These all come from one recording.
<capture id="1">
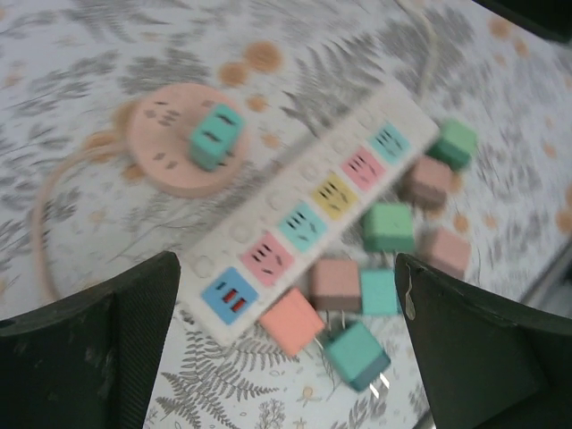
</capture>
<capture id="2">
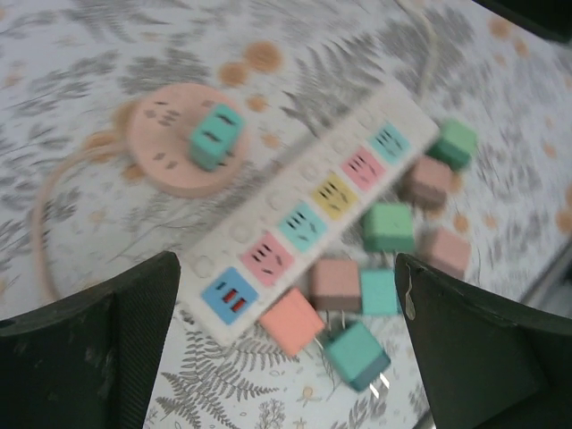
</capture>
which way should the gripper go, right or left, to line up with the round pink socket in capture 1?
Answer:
left
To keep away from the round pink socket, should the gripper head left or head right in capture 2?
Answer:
right
